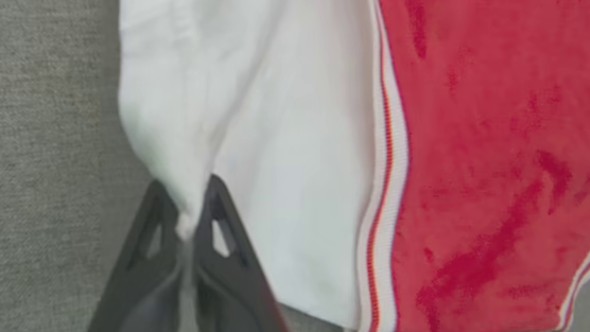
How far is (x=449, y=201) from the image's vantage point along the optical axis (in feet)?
0.646

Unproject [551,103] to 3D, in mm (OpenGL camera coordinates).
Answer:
(95, 24, -223)

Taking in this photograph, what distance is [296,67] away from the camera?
0.532 feet

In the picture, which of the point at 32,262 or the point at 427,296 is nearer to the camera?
the point at 32,262

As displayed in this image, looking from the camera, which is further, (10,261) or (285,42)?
(285,42)

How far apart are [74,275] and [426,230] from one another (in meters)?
0.118

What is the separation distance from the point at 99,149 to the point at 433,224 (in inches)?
4.59

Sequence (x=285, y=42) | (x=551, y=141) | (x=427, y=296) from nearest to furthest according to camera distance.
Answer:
1. (x=285, y=42)
2. (x=427, y=296)
3. (x=551, y=141)

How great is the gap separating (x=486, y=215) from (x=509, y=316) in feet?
0.114

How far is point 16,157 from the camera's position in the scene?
0.128m

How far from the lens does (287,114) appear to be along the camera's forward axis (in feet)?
0.524

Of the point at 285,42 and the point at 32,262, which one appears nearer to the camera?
the point at 32,262

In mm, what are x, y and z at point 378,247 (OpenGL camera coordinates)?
(25, -26, -176)

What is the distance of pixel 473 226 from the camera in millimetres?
201

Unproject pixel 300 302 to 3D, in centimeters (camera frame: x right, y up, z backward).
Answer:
(0.1, -4.3, -16.7)

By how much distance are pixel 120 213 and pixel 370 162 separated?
0.082 m

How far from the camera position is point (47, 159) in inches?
5.18

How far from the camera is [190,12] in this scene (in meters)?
0.137

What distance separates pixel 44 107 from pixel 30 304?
0.055m

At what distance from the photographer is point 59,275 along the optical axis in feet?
0.436

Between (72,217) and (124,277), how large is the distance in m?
0.069

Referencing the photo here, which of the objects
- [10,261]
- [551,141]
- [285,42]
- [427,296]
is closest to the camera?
[10,261]

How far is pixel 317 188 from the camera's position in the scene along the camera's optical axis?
16.6 cm
